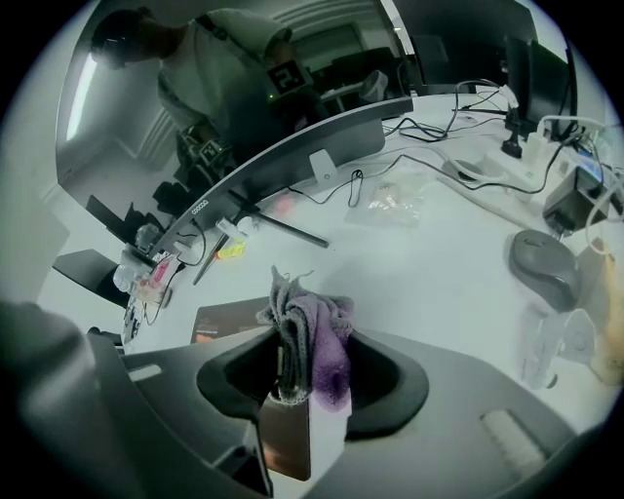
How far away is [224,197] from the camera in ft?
0.859

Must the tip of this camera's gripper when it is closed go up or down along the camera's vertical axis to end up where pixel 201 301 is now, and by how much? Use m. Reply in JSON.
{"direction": "down", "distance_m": 0.047}

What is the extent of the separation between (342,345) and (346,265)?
3.39 inches

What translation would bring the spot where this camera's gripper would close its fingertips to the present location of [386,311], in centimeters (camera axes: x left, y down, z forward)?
(-7.1, -0.1, 0.9)

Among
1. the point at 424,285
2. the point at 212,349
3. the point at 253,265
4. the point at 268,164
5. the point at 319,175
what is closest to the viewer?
the point at 212,349

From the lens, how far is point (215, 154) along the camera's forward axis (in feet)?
0.459

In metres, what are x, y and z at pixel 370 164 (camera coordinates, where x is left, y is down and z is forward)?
(-0.105, -0.159, 0.234)

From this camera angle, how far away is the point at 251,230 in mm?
269

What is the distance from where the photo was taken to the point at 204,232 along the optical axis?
0.344 m

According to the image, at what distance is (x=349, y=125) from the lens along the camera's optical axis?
0.127 meters

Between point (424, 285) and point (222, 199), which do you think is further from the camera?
point (222, 199)

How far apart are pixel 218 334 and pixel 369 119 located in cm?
33.6

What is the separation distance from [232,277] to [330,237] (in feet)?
0.597

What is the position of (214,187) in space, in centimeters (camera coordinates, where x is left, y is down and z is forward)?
(13.5, -8.9, 17.3)

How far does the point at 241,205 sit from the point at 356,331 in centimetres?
31.2

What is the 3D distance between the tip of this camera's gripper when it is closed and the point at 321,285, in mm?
57

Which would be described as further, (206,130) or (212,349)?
(206,130)

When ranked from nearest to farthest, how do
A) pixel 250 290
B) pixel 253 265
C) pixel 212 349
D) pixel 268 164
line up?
pixel 212 349
pixel 268 164
pixel 250 290
pixel 253 265

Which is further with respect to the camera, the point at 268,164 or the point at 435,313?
the point at 268,164

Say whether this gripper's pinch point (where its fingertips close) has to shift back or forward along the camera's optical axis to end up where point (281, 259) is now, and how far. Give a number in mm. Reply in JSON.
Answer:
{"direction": "forward", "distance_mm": 101}

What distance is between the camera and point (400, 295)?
0.385 ft

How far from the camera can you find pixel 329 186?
0.828ft

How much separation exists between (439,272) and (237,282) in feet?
0.877

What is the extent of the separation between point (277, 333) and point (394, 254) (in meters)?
0.128

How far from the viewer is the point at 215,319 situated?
0.198m

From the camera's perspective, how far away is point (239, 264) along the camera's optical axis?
0.249 meters

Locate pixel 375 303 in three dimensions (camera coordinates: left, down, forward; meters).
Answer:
(-0.057, 0.047, 0.123)
